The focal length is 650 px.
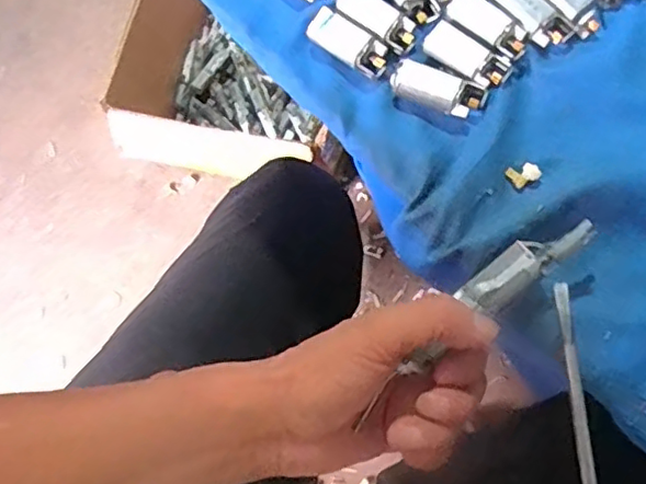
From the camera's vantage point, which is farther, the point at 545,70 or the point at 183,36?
the point at 183,36

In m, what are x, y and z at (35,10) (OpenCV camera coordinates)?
(-0.485, -0.397, 1.164)

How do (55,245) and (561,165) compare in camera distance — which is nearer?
(561,165)

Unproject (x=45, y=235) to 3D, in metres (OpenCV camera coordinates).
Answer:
(-0.428, -0.010, 1.072)

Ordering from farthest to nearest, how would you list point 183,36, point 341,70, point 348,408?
1. point 183,36
2. point 341,70
3. point 348,408

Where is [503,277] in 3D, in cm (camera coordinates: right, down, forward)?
(8.5, 1.7, 29.7)

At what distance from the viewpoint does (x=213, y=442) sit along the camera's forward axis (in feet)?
0.988

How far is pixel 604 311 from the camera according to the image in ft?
0.997

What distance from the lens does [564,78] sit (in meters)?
0.332

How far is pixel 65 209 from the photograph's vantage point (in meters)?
1.079

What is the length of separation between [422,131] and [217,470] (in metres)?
0.194

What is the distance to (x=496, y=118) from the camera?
33.0cm

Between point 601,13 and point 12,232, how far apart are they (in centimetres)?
97.9

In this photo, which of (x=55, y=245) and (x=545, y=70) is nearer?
(x=545, y=70)

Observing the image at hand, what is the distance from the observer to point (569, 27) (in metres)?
0.332

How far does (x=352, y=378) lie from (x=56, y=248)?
893mm

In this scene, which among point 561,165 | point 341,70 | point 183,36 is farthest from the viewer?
point 183,36

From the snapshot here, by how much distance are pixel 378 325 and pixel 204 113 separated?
805 mm

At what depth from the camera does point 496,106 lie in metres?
0.331

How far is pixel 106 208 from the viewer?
1077 mm

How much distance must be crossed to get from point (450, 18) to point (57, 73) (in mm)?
954

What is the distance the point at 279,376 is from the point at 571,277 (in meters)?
0.149

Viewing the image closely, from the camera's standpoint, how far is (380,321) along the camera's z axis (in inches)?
11.28
